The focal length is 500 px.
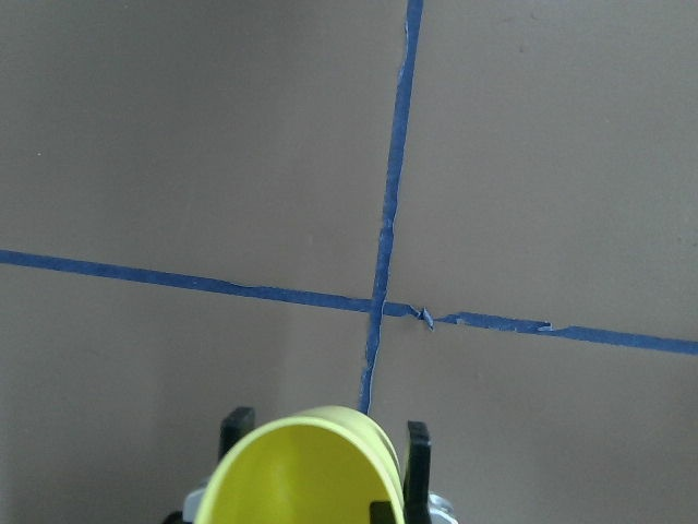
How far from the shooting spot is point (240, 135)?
0.354 meters

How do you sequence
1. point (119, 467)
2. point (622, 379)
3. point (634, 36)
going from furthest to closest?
1. point (119, 467)
2. point (622, 379)
3. point (634, 36)

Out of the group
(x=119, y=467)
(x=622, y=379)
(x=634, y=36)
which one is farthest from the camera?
(x=119, y=467)

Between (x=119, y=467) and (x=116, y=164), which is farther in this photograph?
(x=119, y=467)

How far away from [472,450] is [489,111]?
24.7cm

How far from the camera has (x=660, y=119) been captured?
338mm

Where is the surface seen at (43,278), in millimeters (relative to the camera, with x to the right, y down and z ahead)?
(-230, 14, 377)

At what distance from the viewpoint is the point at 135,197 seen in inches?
14.33

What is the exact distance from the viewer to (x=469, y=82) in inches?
13.41

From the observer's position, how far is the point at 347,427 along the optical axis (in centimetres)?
22.4

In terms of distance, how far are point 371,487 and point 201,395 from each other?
0.208m

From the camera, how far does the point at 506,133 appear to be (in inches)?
13.57

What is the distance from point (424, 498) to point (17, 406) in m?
0.352

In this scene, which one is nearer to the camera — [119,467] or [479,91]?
[479,91]

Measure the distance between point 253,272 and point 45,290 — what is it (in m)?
0.159

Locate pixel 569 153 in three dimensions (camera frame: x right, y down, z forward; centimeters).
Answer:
(15.0, -7.3, 34.5)

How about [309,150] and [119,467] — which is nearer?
[309,150]

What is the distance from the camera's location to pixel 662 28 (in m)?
0.330

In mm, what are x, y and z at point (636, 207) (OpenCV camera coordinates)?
(198, -36, 348)

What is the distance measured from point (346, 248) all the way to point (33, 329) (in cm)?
24.7

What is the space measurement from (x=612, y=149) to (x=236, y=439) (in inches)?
11.93

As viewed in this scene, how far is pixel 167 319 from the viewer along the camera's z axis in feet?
1.236

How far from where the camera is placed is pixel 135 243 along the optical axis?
36.9cm
